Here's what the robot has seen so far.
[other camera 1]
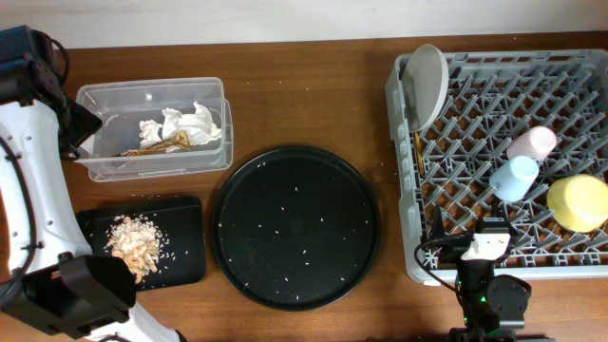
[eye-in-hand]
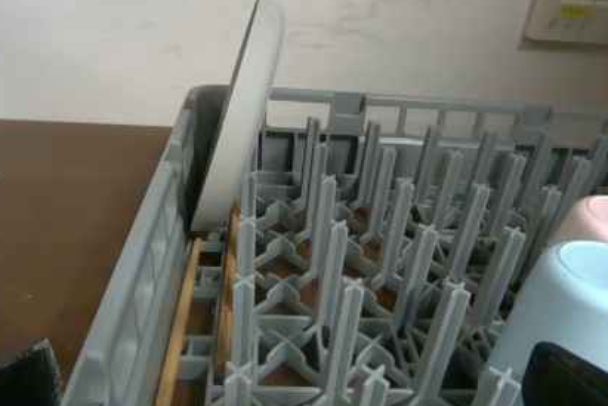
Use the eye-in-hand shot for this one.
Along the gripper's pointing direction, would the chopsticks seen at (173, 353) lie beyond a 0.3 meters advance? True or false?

False

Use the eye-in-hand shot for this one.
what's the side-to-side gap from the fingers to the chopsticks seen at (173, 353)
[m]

left 0.065

